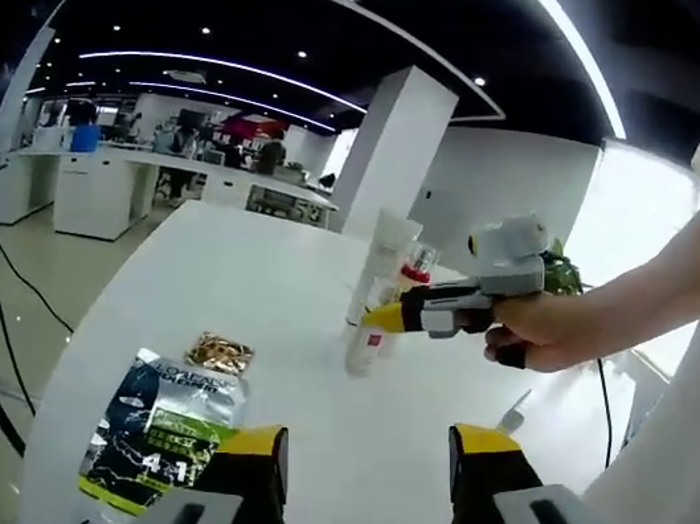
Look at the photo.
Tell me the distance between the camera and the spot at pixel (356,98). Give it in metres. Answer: approx. 4.42 m
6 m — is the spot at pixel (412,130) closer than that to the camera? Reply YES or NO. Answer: YES
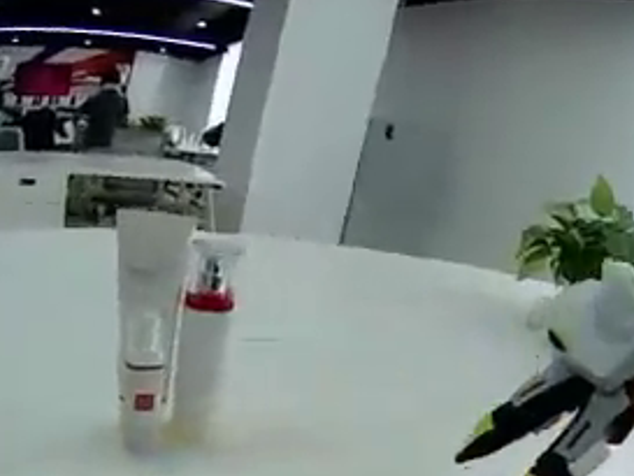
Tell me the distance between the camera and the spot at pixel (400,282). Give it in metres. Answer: approx. 1.10 m
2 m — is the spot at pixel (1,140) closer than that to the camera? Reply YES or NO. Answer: NO
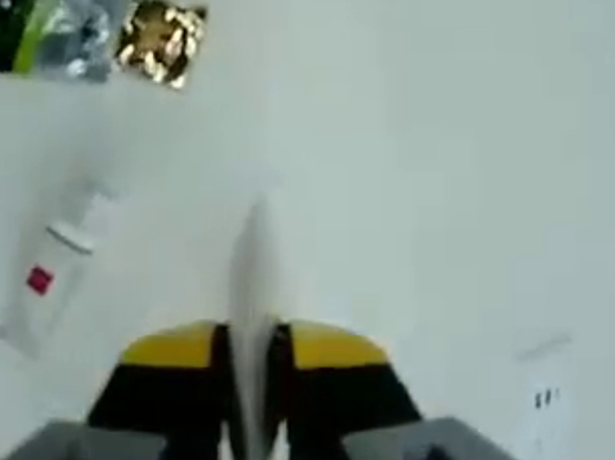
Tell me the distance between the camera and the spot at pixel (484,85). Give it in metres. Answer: approx. 0.29 m
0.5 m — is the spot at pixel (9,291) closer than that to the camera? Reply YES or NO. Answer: YES
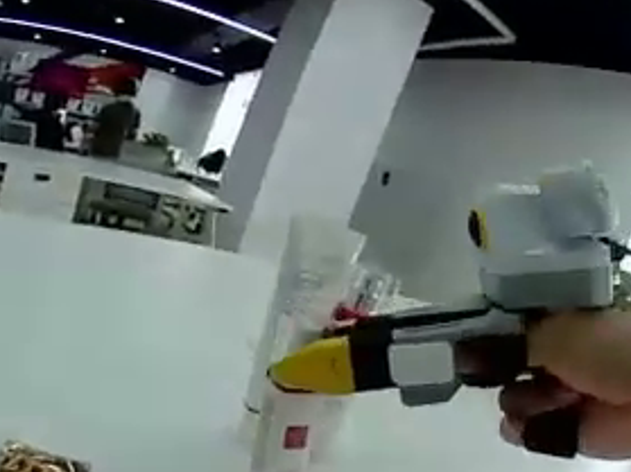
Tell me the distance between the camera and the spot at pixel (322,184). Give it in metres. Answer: approx. 3.01 m
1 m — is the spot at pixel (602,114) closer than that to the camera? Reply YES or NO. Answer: NO
